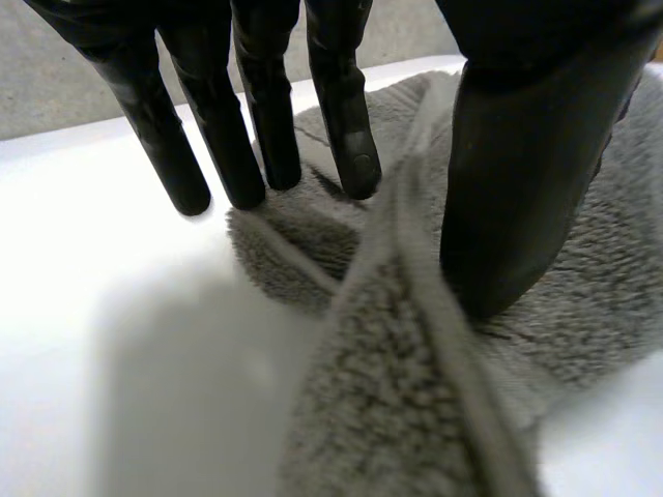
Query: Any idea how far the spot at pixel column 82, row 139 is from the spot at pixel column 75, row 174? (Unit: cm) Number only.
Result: 13.8
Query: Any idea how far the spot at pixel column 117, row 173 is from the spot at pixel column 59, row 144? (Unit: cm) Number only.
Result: 16.6
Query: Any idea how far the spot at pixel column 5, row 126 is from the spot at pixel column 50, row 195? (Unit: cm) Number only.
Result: 28.5
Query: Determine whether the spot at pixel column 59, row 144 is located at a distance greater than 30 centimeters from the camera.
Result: yes
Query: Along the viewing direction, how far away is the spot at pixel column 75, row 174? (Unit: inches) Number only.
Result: 15.9
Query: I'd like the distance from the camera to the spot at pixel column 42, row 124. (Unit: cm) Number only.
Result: 56.5
